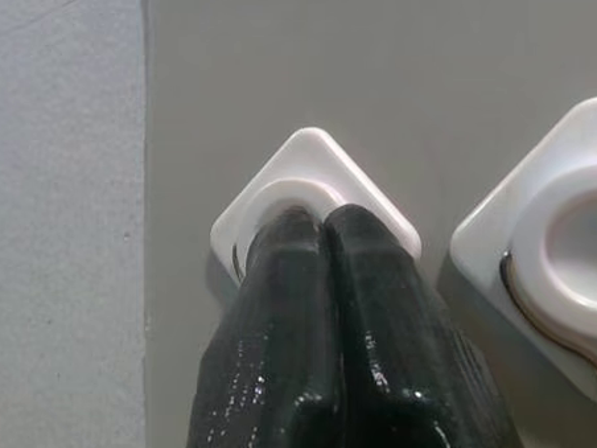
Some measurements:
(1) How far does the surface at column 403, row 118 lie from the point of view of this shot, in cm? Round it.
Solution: 11 cm.
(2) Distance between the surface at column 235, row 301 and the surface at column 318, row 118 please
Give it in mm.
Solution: 63 mm.
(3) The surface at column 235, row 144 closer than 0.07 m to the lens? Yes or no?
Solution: No.
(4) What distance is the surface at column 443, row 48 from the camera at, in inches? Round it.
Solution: 4 in.
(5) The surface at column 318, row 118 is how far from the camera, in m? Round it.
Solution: 0.12 m.
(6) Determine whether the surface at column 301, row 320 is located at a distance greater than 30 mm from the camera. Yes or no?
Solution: Yes.
